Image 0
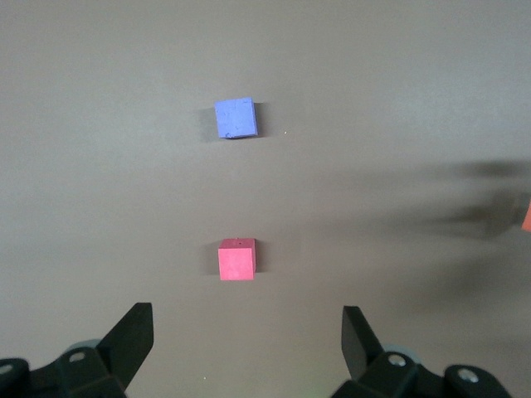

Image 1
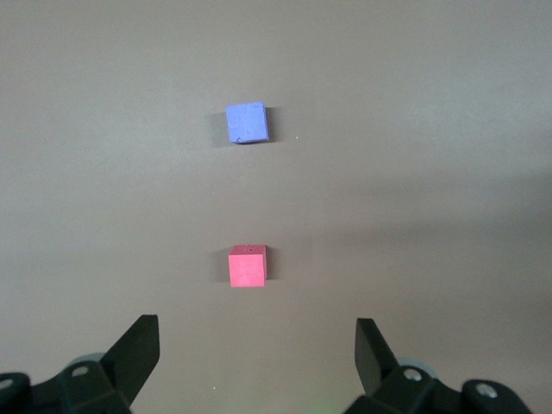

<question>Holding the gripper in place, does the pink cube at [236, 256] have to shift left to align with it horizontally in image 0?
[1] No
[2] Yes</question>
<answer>[1]</answer>
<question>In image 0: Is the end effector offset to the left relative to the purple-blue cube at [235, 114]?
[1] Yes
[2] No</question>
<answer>[2]</answer>
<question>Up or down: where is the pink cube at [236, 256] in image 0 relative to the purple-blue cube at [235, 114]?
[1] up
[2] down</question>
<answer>[2]</answer>
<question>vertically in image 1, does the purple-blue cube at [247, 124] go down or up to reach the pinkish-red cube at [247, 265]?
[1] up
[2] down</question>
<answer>[2]</answer>
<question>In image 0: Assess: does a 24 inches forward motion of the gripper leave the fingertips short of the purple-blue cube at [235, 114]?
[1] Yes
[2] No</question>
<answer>[2]</answer>
